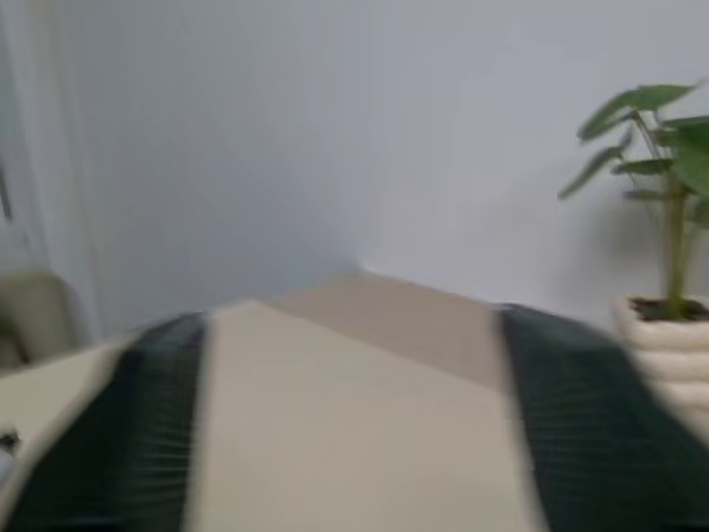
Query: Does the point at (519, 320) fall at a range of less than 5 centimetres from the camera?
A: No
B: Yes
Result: A
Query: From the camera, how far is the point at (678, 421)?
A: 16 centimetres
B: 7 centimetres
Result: B
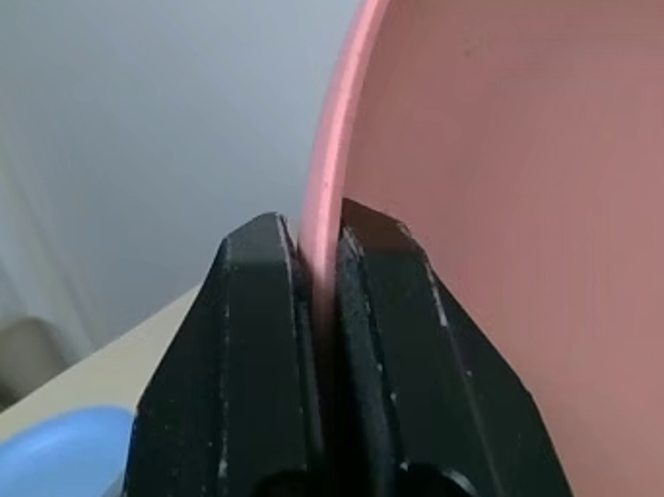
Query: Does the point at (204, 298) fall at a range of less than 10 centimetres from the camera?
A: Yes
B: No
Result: A
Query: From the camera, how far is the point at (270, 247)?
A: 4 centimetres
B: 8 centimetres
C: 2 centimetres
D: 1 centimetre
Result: B
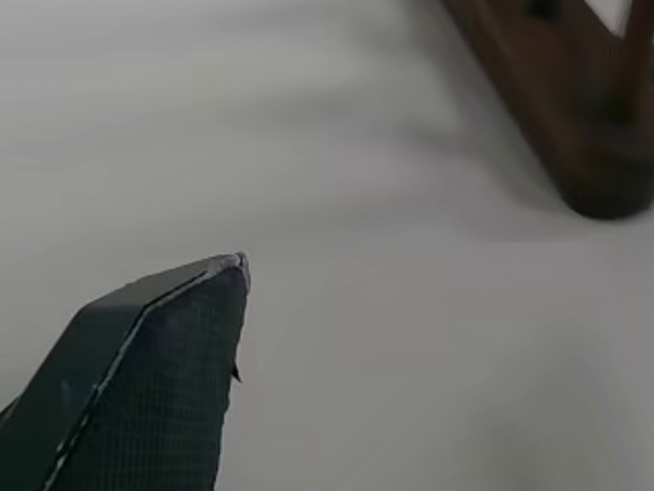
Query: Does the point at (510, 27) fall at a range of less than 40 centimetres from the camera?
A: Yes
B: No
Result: A
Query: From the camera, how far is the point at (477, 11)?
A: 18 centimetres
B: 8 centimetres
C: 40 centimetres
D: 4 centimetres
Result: A
